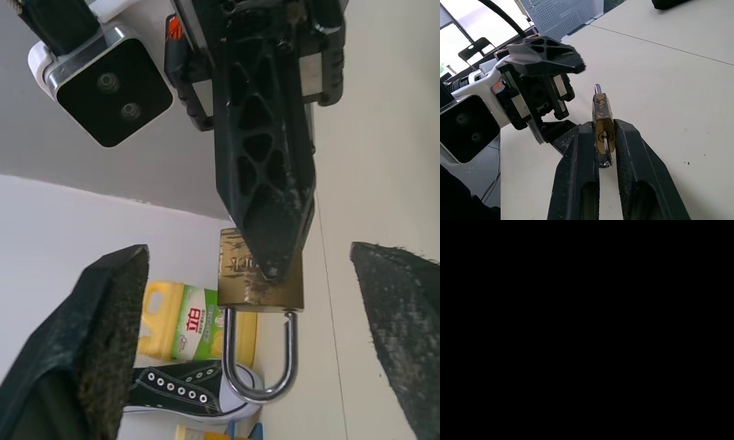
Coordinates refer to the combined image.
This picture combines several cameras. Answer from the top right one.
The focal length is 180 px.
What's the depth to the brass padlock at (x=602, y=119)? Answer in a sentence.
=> The depth of the brass padlock at (x=602, y=119) is 0.091 m.
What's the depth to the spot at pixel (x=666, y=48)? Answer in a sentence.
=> The depth of the spot at pixel (x=666, y=48) is 0.337 m.
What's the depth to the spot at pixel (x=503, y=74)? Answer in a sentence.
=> The depth of the spot at pixel (x=503, y=74) is 0.141 m.
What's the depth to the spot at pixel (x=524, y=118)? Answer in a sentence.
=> The depth of the spot at pixel (x=524, y=118) is 0.152 m.
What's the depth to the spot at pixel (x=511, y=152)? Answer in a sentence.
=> The depth of the spot at pixel (x=511, y=152) is 0.324 m.
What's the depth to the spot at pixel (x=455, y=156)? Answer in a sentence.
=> The depth of the spot at pixel (x=455, y=156) is 0.130 m.
